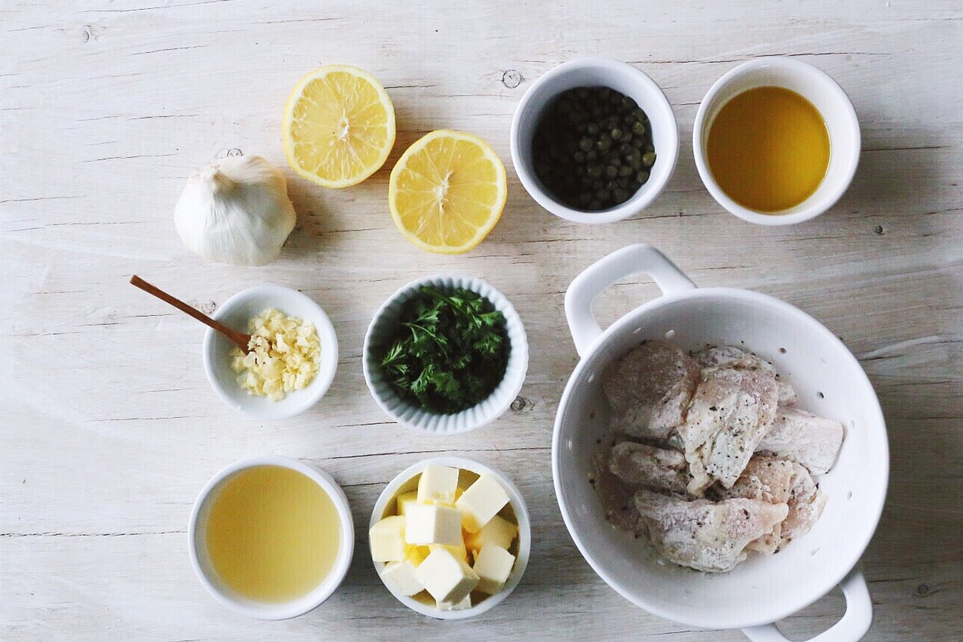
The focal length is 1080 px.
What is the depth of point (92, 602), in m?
0.618
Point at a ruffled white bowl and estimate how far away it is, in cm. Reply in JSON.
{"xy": [473, 412], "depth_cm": 56.7}
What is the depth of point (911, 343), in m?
0.596
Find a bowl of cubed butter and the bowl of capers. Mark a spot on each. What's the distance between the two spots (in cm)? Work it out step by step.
Bowl of cubed butter: at (450, 538), depth ≈ 54.2 cm
Bowl of capers: at (595, 139), depth ≈ 57.0 cm
Gap across the image ≈ 21.8 cm
Depth gap = 57.0 - 54.2 = 2.8 cm
Total distance = √(gap across the image² + depth gap²) = √(21.8² + 2.8²) = 22.0 cm
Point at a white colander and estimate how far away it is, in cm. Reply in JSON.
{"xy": [817, 395], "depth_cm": 56.4}
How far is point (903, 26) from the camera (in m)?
0.595
